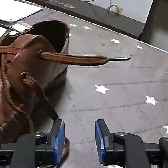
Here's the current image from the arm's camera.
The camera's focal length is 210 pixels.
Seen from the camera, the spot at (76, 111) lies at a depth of 29.1 cm.
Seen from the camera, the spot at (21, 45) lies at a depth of 20.0 cm.
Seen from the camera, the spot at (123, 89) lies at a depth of 36.8 cm.
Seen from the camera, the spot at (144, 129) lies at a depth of 29.3 cm.
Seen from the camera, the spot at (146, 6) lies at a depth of 215.2 cm.
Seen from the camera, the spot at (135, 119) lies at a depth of 30.5 cm.
